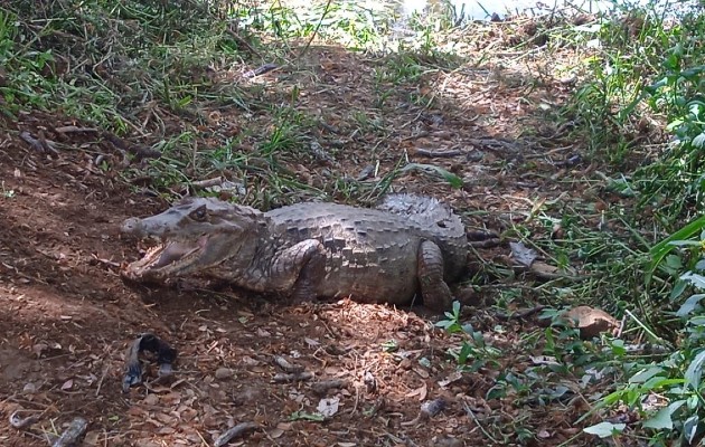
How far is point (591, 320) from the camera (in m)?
3.717
